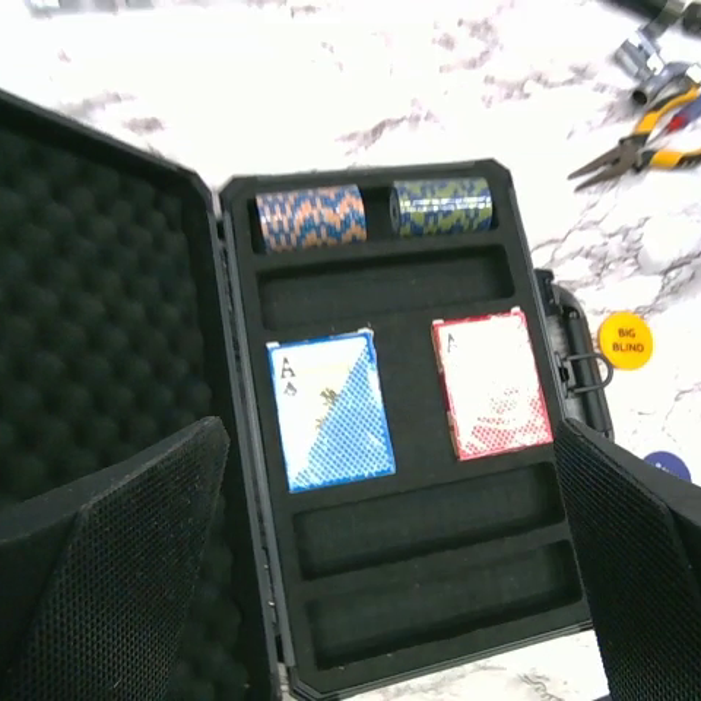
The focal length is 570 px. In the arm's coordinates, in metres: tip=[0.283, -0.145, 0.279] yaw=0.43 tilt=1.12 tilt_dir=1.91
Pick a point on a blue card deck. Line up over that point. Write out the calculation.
Blue card deck: pixel (327, 386)
Spot straight below the gripper: (335, 469)
Error right in the image ≈ -0.007 m
Error up in the image ≈ 0.050 m
Image right, in the arm's axes = (cos(yaw), sin(yaw)) = (cos(0.43), sin(0.43)) = (0.909, 0.417)
Image up, in the arm's axes = (-sin(yaw), cos(yaw)) = (-0.417, 0.909)
Move = error right * image right + error up * image up = -0.007 * (0.909, 0.417) + 0.050 * (-0.417, 0.909) = (-0.027, 0.043) m
Target = tip + move = (0.283, -0.145) + (-0.027, 0.043) = (0.256, -0.102) m
Length of the move = sqrt((-0.027)^2 + 0.043^2) = 0.051 m
Lined up before moving (within 0.02 m)? 0.051 >= 0.02, so no
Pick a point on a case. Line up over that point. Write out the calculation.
Case: pixel (343, 590)
Spot straight below the gripper: (335, 469)
Error right in the image ≈ 0.008 m
Error up in the image ≈ -0.071 m
Image right, in the arm's axes = (cos(yaw), sin(yaw)) = (cos(0.43), sin(0.43)) = (0.909, 0.417)
Image up, in the arm's axes = (-sin(yaw), cos(yaw)) = (-0.417, 0.909)
Move = error right * image right + error up * image up = 0.008 * (0.909, 0.417) + (-0.071) * (-0.417, 0.909) = (0.037, -0.061) m
Target = tip + move = (0.283, -0.145) + (0.037, -0.061) = (0.320, -0.206) m
Length of the move = sqrt(0.037^2 + (-0.061)^2) = 0.071 m
Lined up before moving (within 0.02 m)? 0.071 >= 0.02, so no
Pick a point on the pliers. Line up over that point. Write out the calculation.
Pliers: pixel (630, 156)
Spot straight below the gripper: (335, 469)
Error right in the image ≈ 0.250 m
Error up in the image ≈ 0.275 m
Image right, in the arm's axes = (cos(yaw), sin(yaw)) = (cos(0.43), sin(0.43)) = (0.909, 0.417)
Image up, in the arm's axes = (-sin(yaw), cos(yaw)) = (-0.417, 0.909)
Move = error right * image right + error up * image up = 0.250 * (0.909, 0.417) + 0.275 * (-0.417, 0.909) = (0.113, 0.354) m
Target = tip + move = (0.283, -0.145) + (0.113, 0.354) = (0.396, 0.209) m
Length of the move = sqrt(0.113^2 + 0.354^2) = 0.372 m
Lined up before moving (within 0.02 m)? 0.372 >= 0.02, so no
